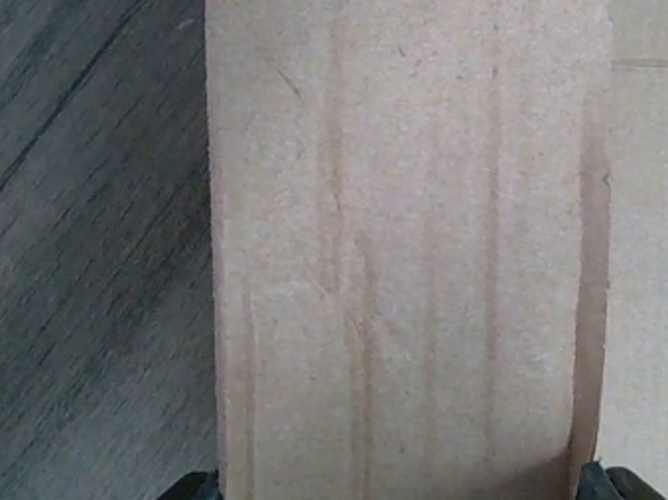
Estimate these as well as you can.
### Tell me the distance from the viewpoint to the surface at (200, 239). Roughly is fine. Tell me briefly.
Close to 18 cm.

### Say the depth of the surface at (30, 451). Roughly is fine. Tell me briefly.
Roughly 18 cm.

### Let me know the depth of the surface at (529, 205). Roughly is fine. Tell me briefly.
About 9 cm.

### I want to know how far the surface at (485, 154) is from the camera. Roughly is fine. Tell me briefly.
Looks like 9 cm.

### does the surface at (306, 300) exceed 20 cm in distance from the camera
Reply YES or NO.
NO

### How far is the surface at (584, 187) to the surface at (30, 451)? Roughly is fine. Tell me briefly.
Roughly 14 cm.

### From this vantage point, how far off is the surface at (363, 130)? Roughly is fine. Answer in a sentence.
Its depth is about 9 cm.

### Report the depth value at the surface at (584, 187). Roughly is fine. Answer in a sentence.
Its depth is about 9 cm.

